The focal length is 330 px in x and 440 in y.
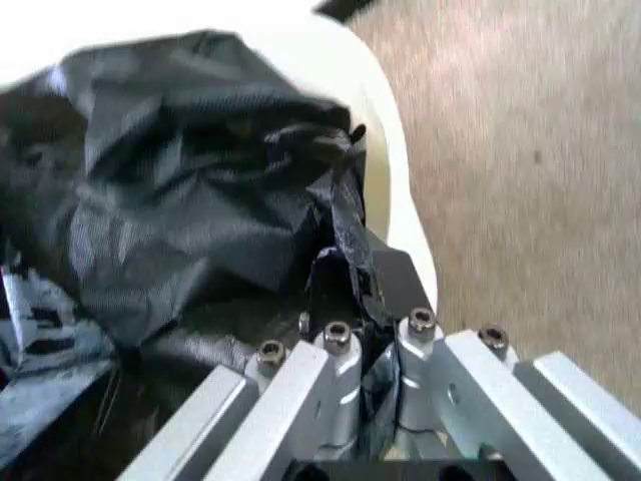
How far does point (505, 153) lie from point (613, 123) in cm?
10.4

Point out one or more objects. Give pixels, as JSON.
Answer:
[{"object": "garbage bag", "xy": [170, 230]}]

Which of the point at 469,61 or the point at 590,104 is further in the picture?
the point at 469,61

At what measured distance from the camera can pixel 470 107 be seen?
1.414 feet

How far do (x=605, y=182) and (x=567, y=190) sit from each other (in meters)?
0.033

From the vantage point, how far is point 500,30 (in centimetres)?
43.7

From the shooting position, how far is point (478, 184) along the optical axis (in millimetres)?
406

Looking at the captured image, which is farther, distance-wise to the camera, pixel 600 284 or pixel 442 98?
pixel 442 98

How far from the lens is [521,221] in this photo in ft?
1.232

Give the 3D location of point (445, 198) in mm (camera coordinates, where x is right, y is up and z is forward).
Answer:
(167, 43, 422)

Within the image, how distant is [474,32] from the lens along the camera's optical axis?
456mm

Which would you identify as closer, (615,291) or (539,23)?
(615,291)

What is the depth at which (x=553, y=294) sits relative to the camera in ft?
1.140

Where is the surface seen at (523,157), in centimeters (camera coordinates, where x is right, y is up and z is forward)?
(24.9, 7.7, 38.8)

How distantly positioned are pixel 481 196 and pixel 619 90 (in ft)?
0.528

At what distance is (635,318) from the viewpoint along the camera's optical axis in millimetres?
312

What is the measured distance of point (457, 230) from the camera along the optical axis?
407 millimetres

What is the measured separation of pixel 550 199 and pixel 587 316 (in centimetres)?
10.1
